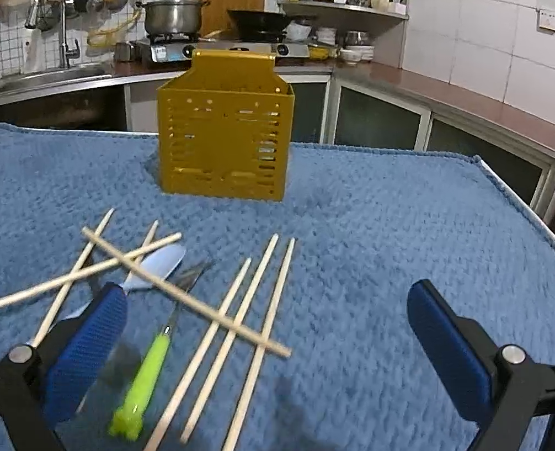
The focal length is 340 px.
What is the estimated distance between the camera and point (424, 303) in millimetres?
96

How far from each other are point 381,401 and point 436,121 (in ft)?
3.61

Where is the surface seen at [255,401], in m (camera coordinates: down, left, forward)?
(0.116, 0.013, 0.202)

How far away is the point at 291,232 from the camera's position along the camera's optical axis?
1.175ft

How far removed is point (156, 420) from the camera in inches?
7.05

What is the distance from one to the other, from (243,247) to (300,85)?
4.020 ft

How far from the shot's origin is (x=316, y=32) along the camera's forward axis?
1770mm

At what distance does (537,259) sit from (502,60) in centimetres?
136.7

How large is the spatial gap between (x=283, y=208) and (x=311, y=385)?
223mm

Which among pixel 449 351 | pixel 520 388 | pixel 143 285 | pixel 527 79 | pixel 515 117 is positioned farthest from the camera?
pixel 527 79

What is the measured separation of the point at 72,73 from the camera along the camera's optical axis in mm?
1055

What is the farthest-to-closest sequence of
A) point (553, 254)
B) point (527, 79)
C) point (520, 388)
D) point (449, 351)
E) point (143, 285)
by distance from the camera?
1. point (527, 79)
2. point (553, 254)
3. point (143, 285)
4. point (449, 351)
5. point (520, 388)

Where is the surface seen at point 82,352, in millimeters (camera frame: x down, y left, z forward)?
(36, 51, 76)

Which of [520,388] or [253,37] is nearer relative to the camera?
[520,388]

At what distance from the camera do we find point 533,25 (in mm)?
981

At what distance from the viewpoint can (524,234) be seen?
0.39 meters

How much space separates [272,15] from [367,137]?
0.68 m

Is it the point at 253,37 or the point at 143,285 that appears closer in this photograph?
the point at 143,285

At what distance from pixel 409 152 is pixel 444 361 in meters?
0.55

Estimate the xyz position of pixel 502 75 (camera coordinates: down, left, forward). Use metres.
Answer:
(-0.657, -1.069, 1.222)

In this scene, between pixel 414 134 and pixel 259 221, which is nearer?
pixel 259 221

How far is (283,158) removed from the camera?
0.38 m

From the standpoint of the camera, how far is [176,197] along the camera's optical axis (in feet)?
1.29
